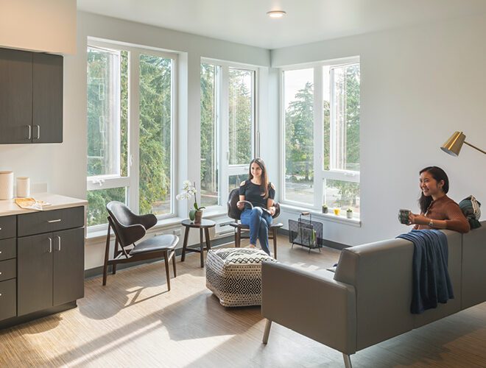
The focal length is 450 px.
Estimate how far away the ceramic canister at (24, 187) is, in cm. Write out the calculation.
Opposite edges: (23, 177), (23, 198)
Real span: about 17.7 cm
Span in pixels = 198 - 177 = 21 px
Distance from the camera = focal length * real span / span in pixels = 450 * 17.7 / 21 = 379.3 cm
